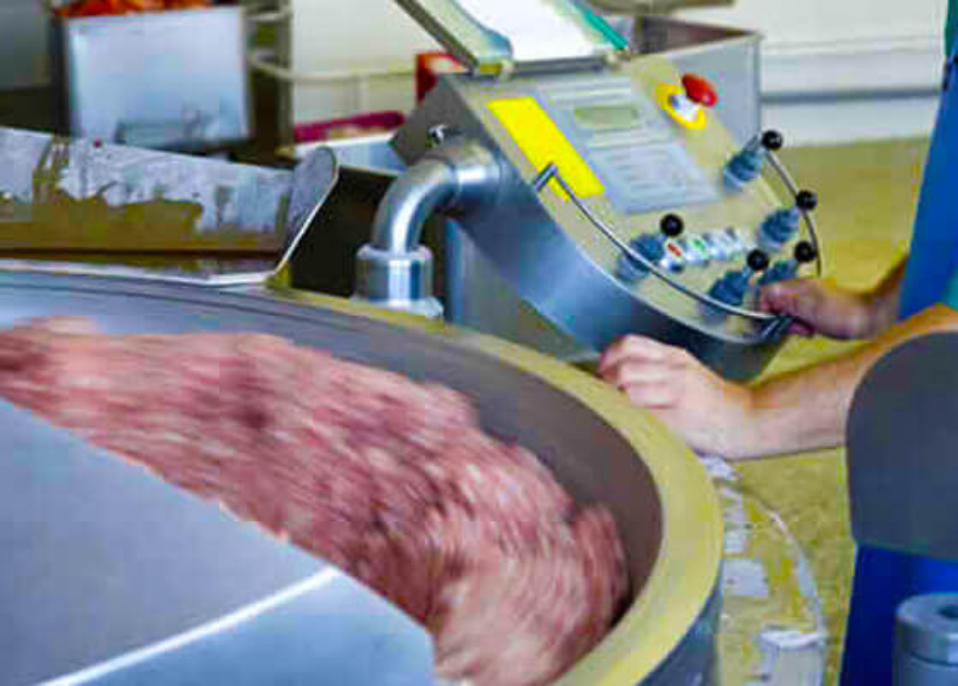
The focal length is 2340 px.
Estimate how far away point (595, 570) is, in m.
1.838
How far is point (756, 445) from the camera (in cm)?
237.3
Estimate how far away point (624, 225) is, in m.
2.724
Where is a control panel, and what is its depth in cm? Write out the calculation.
Position in the image: (631, 204)
Edge pixels: (432, 95), (809, 273)
Span in pixels = sqrt((809 - 432)^2 + (273 - 95)^2) = 417 px
Real span: about 49.3 cm
Depth = focal length * real span / span in pixels = 2340 * 49.3 / 417 = 276.6 cm
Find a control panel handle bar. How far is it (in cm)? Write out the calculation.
Position in the image: (645, 263)
Edge pixels: (535, 177), (778, 331)
Span in pixels = sqrt((778 - 535)^2 + (331 - 177)^2) = 288 px
Real span: about 34.6 cm
Depth = focal length * real span / span in pixels = 2340 * 34.6 / 288 = 281.1 cm
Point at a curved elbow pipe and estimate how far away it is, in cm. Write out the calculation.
Position in the image: (408, 216)
Edge pixels: (372, 302), (470, 141)
Span in pixels = sqrt((470 - 372)^2 + (302 - 141)^2) = 188 px
Real span: about 19.0 cm
Depth = focal length * real span / span in pixels = 2340 * 19.0 / 188 = 236.5 cm
